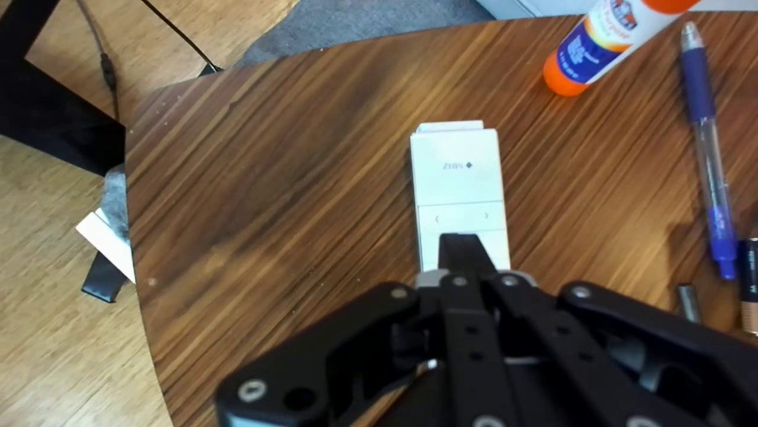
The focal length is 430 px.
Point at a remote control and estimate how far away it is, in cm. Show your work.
Position in the image: (459, 189)
Edges: (414, 199), (503, 192)
Size in the image = √((503 − 414)² + (199 − 192)²) = 89 px
Actual size ≈ 4.4 cm
Depth = focal length × actual size / size in the image = 430 × 4.4 / 89 = 21.3 cm
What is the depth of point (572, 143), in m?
0.234
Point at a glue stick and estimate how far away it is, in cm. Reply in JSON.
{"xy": [591, 50], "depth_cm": 19.5}
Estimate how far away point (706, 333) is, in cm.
10.3
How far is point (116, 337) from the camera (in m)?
1.093
